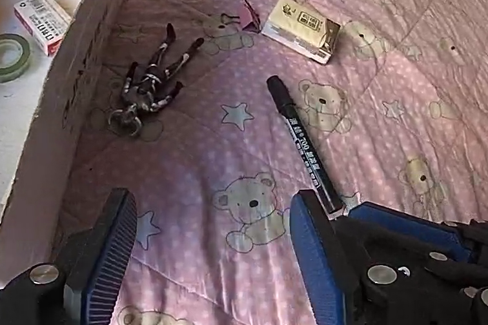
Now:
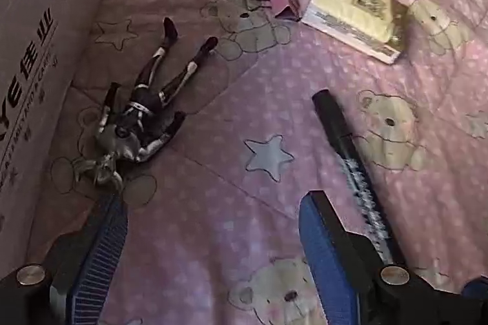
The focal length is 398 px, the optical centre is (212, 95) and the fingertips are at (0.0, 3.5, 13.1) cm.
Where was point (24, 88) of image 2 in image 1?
[84, 73]
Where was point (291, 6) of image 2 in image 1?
[254, 22]
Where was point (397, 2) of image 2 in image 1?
[332, 22]
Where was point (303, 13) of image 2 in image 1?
[262, 27]
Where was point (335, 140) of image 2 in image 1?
[282, 107]
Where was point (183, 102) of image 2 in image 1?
[180, 77]
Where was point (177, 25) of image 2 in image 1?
[175, 30]
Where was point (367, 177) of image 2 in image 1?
[305, 132]
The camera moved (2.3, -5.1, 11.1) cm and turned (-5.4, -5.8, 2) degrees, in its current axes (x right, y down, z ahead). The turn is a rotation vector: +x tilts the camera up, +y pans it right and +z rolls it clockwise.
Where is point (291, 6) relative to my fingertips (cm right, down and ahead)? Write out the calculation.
Same point in image 1: (254, 22)
Lens distortion: small
Corrected for the turn = (254, 22) rotated by (5.4, 5.8, -2) degrees = (293, -21)
Disparity in y = -21 − 6 = -27 px
Pixels from centre = -21 − 95 = -116 px
Depth = (focal length × move down − pixels from centre × move ahead) ÷ disparity = (398 × (-5.1) − (-116) × 11.1) ÷ (-27) = (-2029.8 − (-1287.6)) ÷ (-27) = -742.2 ÷ (-27) = 27.5 cm
Right of the camera ≈ 5.6 cm
Down from the camera ≈ -6.4 cm
Offset = (right, down, depth) − fingertips = (5.6, -6.4, 27.5) − (0.0, 3.5, 13.1) = (5.6, -9.9, 14.4) cm
Between the fingers? no
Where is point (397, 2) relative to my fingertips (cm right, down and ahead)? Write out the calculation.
Same point in image 1: (332, 22)
Lens distortion: too large to triangulate
Estimated depth ≈ 28.0 cm
Right of the camera ≈ 14.5 cm
Down from the camera ≈ -7.2 cm
Offset = (right, down, depth) − fingertips = (14.5, -7.2, 28.0) − (0.0, 3.5, 13.1) = (14.5, -10.7, 14.9) cm
Between the fingers? no
